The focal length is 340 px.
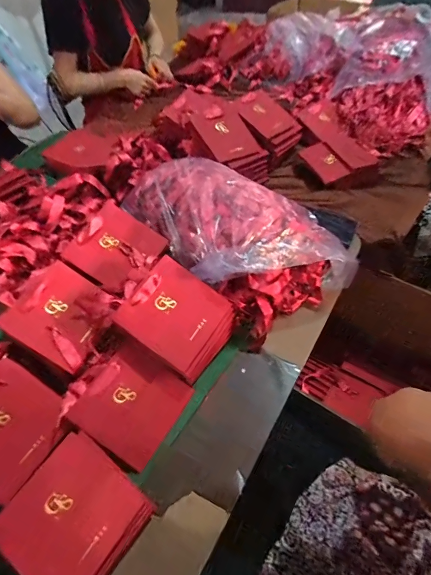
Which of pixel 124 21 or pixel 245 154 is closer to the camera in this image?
pixel 245 154

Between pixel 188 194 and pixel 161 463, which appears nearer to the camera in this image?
pixel 161 463

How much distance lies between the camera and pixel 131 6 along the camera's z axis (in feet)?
3.781

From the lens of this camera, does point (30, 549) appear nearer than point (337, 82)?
Yes

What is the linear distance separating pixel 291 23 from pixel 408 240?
2.868 feet

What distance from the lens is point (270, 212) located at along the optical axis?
0.606 metres

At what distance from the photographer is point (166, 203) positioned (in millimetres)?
659

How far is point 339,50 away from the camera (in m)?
1.096

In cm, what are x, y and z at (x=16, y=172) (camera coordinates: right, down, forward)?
(-49.8, -28.8, 86.2)

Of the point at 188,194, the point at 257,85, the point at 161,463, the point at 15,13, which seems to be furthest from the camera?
the point at 15,13

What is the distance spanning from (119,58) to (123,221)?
33.23 inches

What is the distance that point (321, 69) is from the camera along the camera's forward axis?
1149mm

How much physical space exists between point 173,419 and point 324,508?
270 millimetres

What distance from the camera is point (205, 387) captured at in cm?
56.8

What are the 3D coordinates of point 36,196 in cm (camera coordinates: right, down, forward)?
(-40.1, -20.3, 77.2)

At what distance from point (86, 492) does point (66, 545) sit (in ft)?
0.184

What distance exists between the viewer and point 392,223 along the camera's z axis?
2.776 feet

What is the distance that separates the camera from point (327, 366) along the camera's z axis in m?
0.907

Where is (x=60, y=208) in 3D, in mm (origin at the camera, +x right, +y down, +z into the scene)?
(-311, -158, 692)

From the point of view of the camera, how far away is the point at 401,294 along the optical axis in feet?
2.637

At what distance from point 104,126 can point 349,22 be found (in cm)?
118.3

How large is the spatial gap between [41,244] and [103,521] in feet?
1.590

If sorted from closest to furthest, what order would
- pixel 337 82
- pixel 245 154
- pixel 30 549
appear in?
pixel 30 549
pixel 245 154
pixel 337 82
